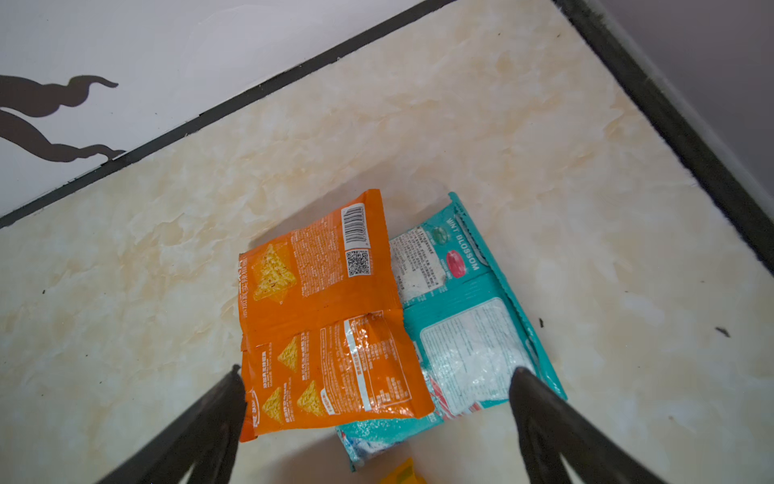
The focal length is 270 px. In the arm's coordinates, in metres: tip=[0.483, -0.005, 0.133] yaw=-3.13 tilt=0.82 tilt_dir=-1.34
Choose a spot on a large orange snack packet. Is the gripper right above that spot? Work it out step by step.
Large orange snack packet: pixel (331, 368)
Going straight down, the gripper lands at: (399, 361)
Gap right in the image ≈ -0.042 m
Gap up in the image ≈ -0.005 m
Image right, in the arm's axes = (cos(yaw), sin(yaw)) = (cos(-3.13), sin(-3.13)) = (-1.000, -0.012)
Image up, in the arm's axes = (-sin(yaw), cos(yaw)) = (0.012, -1.000)
Move = gap right * image right + gap up * image up = -0.042 * (-1.000, -0.012) + (-0.005) * (0.012, -1.000) = (0.042, 0.006) m
New position = tip + move = (0.483, -0.005) + (0.042, 0.006) = (0.525, 0.001) m
Length of the move = sqrt(0.042^2 + 0.006^2) = 0.042 m
Lined up (within 0.02 m)? 0.042 >= 0.02, so no
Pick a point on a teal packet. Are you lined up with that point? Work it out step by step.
Teal packet: pixel (469, 328)
Going straight down, the gripper lands at: (399, 361)
Gap right in the image ≈ 0.043 m
Gap up in the image ≈ 0.017 m
Image right, in the arm's axes = (cos(yaw), sin(yaw)) = (cos(-3.13), sin(-3.13)) = (-1.000, -0.012)
Image up, in the arm's axes = (-sin(yaw), cos(yaw)) = (0.012, -1.000)
Move = gap right * image right + gap up * image up = 0.043 * (-1.000, -0.012) + 0.017 * (0.012, -1.000) = (-0.043, -0.018) m
New position = tip + move = (0.483, -0.005) + (-0.043, -0.018) = (0.440, -0.023) m
Length of the move = sqrt((-0.043)^2 + (-0.018)^2) = 0.047 m
Lined up (within 0.02 m)? 0.047 >= 0.02, so no
